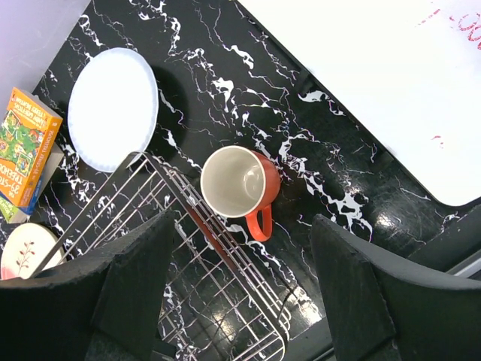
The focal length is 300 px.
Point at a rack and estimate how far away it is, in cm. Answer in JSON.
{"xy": [222, 312], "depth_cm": 45.5}
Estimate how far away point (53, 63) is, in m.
0.615
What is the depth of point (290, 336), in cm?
41.4
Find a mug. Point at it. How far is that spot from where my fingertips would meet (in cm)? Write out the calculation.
Where the fingertips would meet: pixel (239, 222), depth ≈ 14.9 cm
Mug: pixel (239, 180), depth ≈ 42.6 cm
Ahead = object depth − fingertip depth = 42.6 − 14.9 = 27.7 cm
Right of the fingertips ≈ -0.4 cm
Down from the fingertips ≈ -2.5 cm
Distance = √(ahead² + right² + down²) = √(27.7² + (-0.4)² + (-2.5)²) = 27.8 cm
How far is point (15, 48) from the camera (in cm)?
56.0
